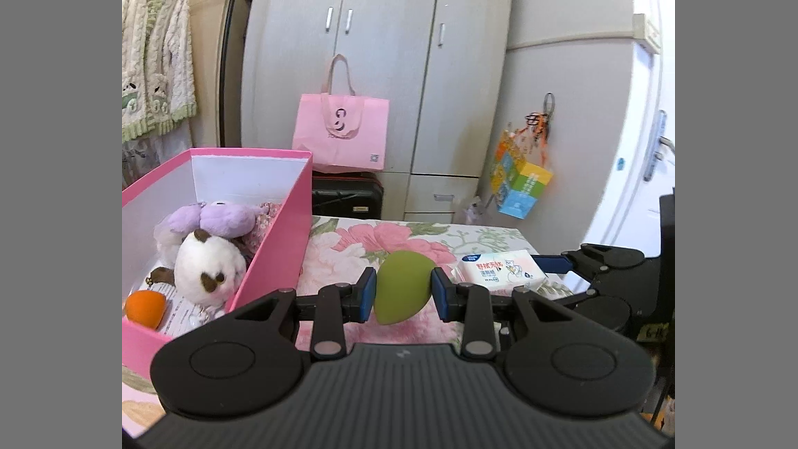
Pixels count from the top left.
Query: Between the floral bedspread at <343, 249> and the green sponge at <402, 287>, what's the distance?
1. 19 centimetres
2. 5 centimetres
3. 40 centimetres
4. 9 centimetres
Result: 1
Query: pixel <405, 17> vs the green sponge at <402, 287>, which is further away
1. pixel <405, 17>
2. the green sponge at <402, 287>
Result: 1
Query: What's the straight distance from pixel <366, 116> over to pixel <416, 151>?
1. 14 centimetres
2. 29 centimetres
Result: 2
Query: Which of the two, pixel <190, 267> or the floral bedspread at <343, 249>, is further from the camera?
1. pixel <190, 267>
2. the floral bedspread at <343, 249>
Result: 2
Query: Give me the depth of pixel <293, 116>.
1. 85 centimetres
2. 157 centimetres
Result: 1
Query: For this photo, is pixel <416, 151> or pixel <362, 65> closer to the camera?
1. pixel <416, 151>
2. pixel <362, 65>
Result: 2
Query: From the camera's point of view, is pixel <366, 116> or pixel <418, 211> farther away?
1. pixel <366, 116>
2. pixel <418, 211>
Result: 2
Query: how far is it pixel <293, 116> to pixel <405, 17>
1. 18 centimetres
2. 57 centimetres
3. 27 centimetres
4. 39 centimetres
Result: 2
